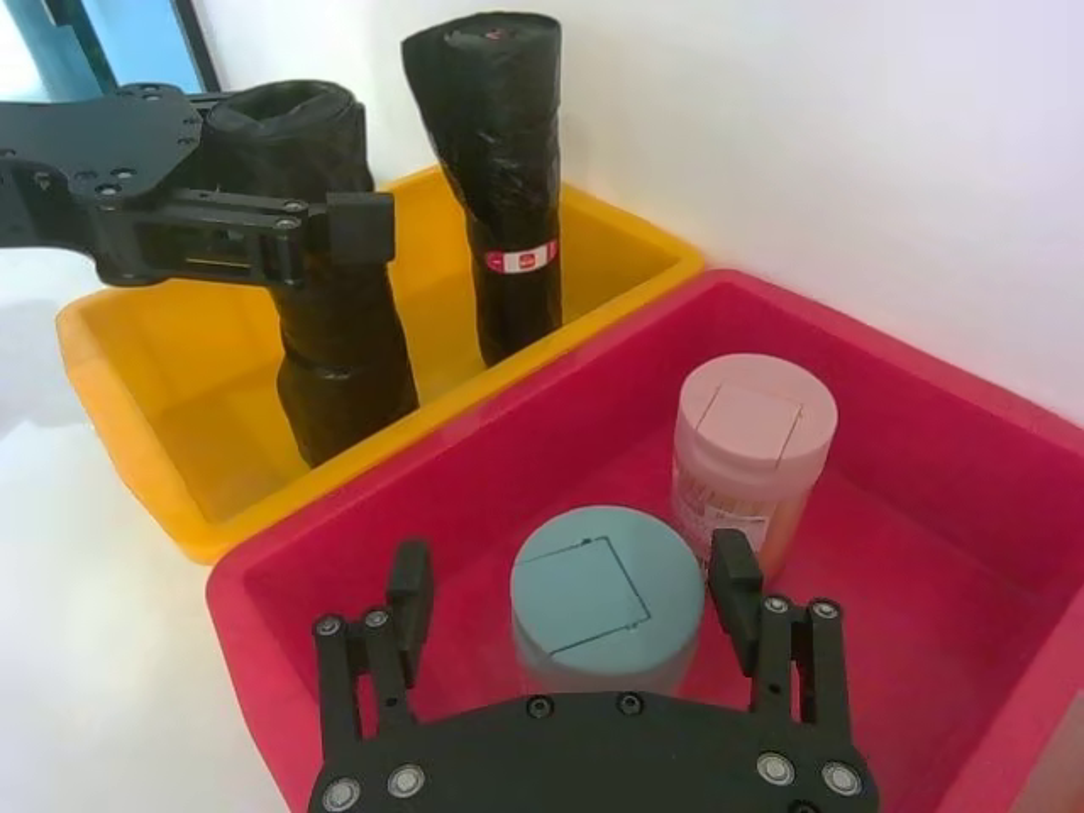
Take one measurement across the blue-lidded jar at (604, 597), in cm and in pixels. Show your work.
True size ≈ 4.7 cm
Opposite edges: (512, 597), (703, 597)
Size in the image = 703 - 512 = 191 px
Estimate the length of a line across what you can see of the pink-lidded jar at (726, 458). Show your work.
True size ≈ 4.5 cm
Opposite edges: (673, 449), (819, 474)
Size in the image = √((819 - 673)² + (474 - 449)²) = 148 px
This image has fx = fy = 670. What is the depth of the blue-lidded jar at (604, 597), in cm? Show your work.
Depth = focal length · true size / size in the image = 670 · 4.7 / 191 = 16.5 cm
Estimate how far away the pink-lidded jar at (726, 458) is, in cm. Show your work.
Depth = focal length · true size / size in the image = 670 · 4.5 / 148 = 20.4 cm
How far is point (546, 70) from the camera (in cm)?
24.5
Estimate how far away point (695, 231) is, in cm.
31.3
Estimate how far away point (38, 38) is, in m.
1.63
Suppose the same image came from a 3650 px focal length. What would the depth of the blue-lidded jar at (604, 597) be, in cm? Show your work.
Depth = focal length · true size / size in the image = 3650 · 4.7 / 191 = 89.8 cm
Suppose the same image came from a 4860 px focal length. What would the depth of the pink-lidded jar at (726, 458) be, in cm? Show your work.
Depth = focal length · true size / size in the image = 4860 · 4.5 / 148 = 147.8 cm
